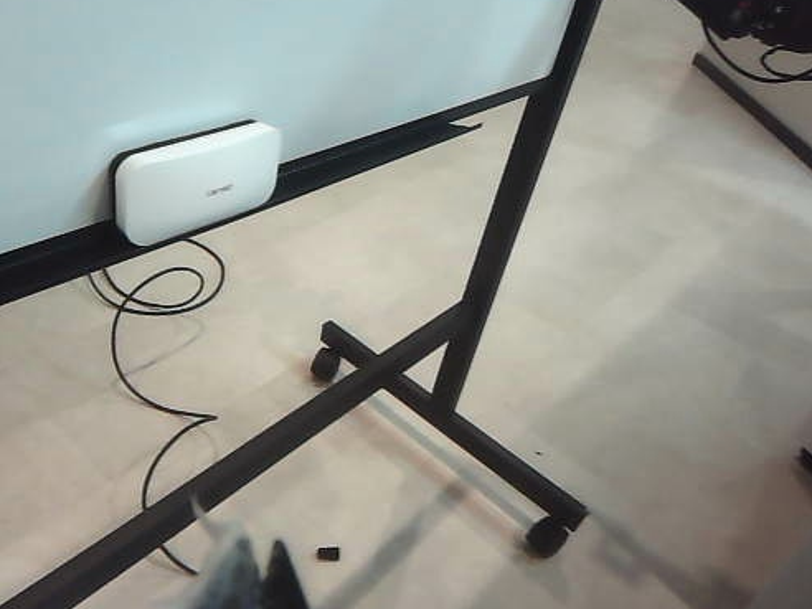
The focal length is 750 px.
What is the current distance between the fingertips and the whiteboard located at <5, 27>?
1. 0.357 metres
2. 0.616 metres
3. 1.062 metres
1
